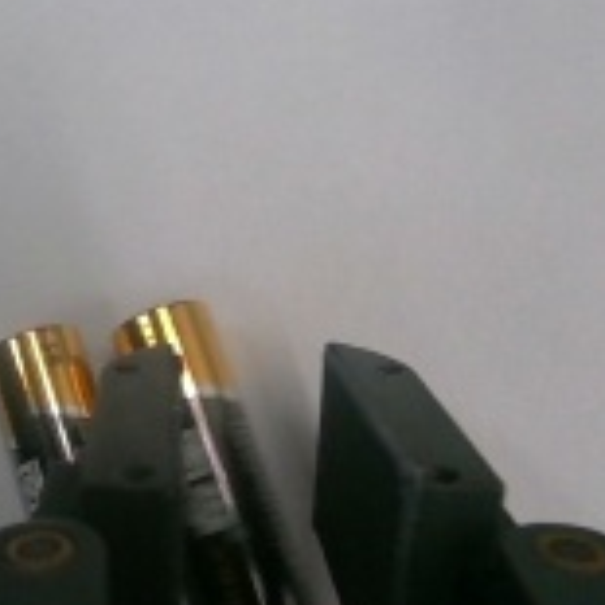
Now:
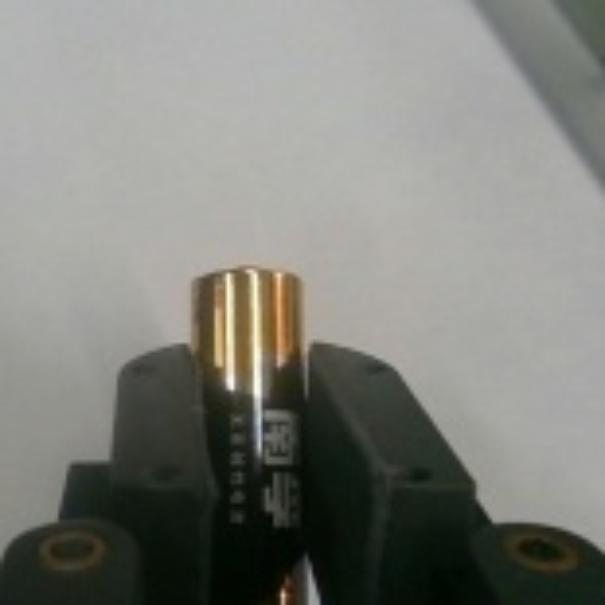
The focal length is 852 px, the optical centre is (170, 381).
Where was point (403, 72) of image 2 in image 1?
out of view
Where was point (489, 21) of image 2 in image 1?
out of view
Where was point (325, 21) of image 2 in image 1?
out of view
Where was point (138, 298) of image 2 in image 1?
[398, 153]
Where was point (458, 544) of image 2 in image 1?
on the gripper
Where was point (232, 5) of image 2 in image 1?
out of view
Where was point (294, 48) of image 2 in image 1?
out of view
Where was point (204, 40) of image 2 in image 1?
out of view
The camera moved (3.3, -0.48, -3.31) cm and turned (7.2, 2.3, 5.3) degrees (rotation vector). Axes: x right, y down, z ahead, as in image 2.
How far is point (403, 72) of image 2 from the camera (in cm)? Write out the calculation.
Same point in image 1: out of view, so can't triangulate
Depth ≈ 17.6 cm
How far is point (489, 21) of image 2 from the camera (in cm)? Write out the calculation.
Same point in image 1: out of view, so can't triangulate
Depth ≈ 17.7 cm
